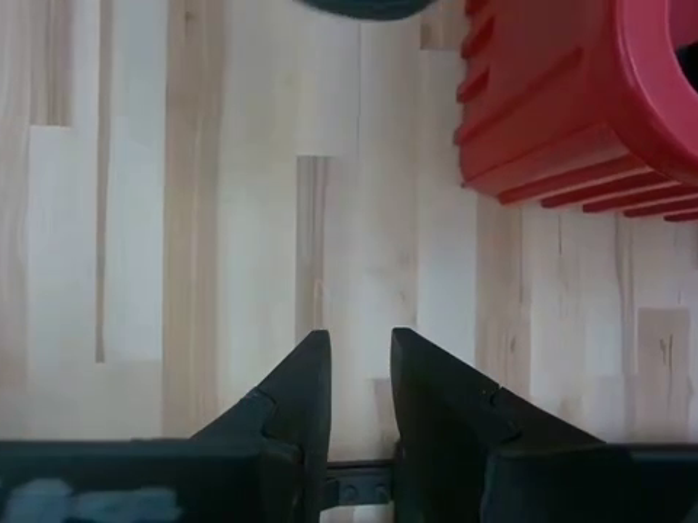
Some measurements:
[request] So how far away from us is the spot at pixel <28, 130> in this picture?
[reply] About 11.7 inches.
[request] Checking: how far is the spot at pixel <313, 397> from my camera right now?
[reply] About 2.8 inches.
[request] Please verify whether the lens is less than 8 inches from the spot at pixel <182, 164>. Yes or no?
[reply] No.
[request] Of the spot at pixel <250, 407> and the spot at pixel <679, 105>, is the latter farther from the camera? Yes or no?
[reply] Yes.
[request] Which of the spot at pixel <89, 307> and the spot at pixel <105, 501> is at the front, depth-wise?
[reply] The spot at pixel <105, 501>.
[request] The spot at pixel <182, 164> from the spot at pixel <28, 130>, distance?
[reply] About 4.0 inches.
